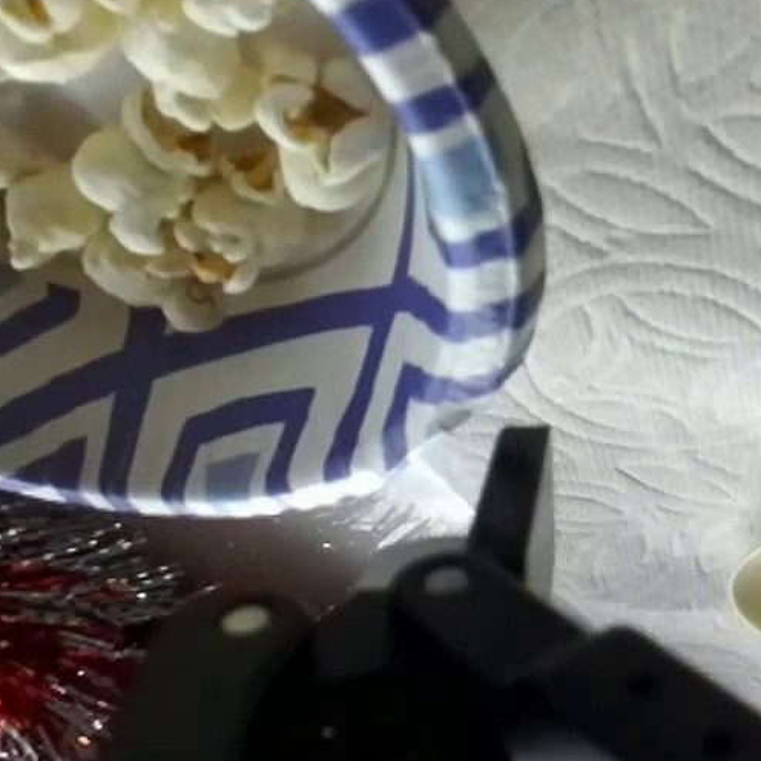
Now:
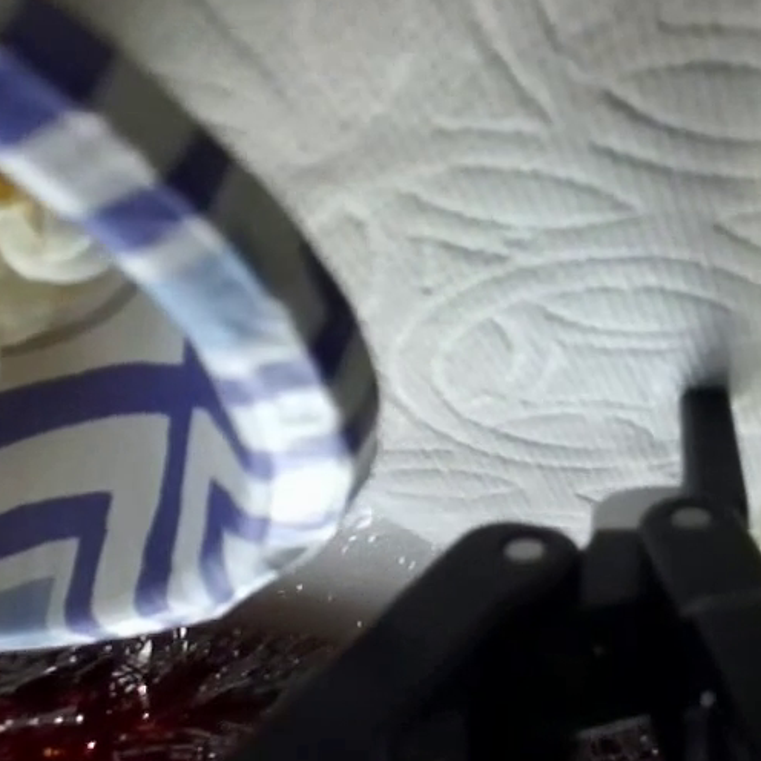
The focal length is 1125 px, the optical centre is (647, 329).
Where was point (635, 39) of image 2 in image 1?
[731, 92]
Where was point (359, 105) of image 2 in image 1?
[533, 116]
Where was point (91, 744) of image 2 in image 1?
hidden
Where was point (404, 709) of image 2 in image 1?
on the gripper
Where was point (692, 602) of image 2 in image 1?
on the gripper
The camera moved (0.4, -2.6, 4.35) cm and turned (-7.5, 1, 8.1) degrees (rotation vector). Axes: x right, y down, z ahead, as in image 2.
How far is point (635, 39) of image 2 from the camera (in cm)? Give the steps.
In image 1: (731, 92)
Lens distortion: small
Without the rotation = (731, 92) rotated by (7.5, -1, -8.1) degrees = (668, -75)
Disparity in y = -75 - 39 = -114 px
Pixels from centre = -75 - 329 = -404 px
Depth = (focal length * move down - pixels from centre * move ahead) / disparity = (1125 * (-2.6) - (-404) * 4.35) / (-114) = (-2925 - (-1757.4)) / (-114) = -1167.6 / (-114) = 10.2 cm
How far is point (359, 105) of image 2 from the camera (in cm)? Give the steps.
In image 1: (533, 116)
Lens distortion: small
Without the rotation = (533, 116) rotated by (7.5, -1, -8.1) degrees = (468, -21)
Disparity in y = -21 - 105 = -126 px
Pixels from centre = -21 - 329 = -350 px
Depth = (focal length * move down - pixels from centre * move ahead) / disparity = (1125 * (-2.6) - (-350) * 4.35) / (-126) = (-2925 - (-1522.5)) / (-126) = -1402.5 / (-126) = 11.1 cm
